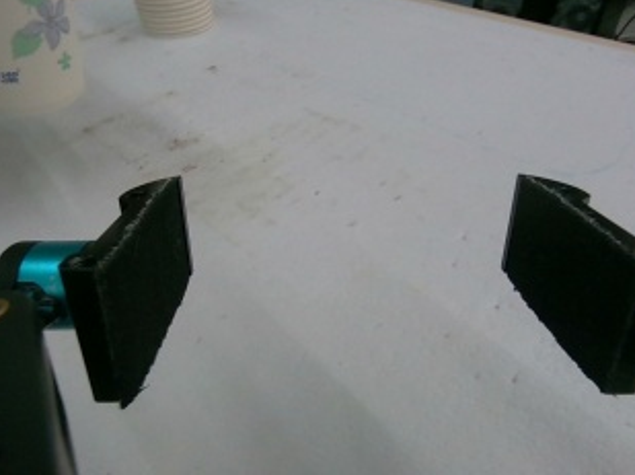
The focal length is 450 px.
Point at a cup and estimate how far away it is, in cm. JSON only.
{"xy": [175, 5], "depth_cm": 41.7}
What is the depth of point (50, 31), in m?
0.196
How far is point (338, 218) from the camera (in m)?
0.234
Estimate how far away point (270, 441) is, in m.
0.154
